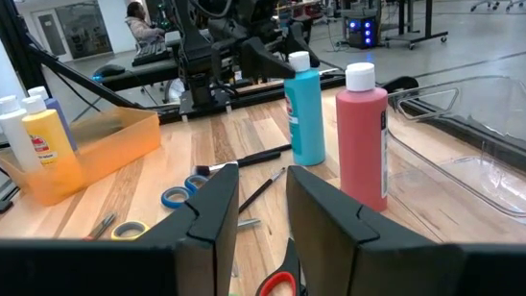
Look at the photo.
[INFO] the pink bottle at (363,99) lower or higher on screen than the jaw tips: higher
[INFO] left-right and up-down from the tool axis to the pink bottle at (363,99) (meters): 0.112 right, then 0.026 down
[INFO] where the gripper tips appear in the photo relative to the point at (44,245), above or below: above
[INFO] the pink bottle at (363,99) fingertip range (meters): 0.224
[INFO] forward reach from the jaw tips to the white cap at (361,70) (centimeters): 20.2
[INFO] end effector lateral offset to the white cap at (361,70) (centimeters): 11.1 right
